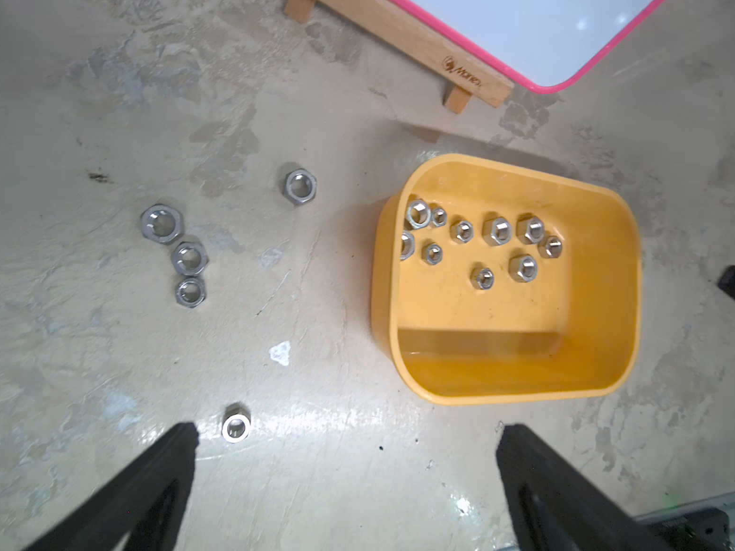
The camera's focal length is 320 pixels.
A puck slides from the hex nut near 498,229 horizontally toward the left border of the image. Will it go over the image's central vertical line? yes
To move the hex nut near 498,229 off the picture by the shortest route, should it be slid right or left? right
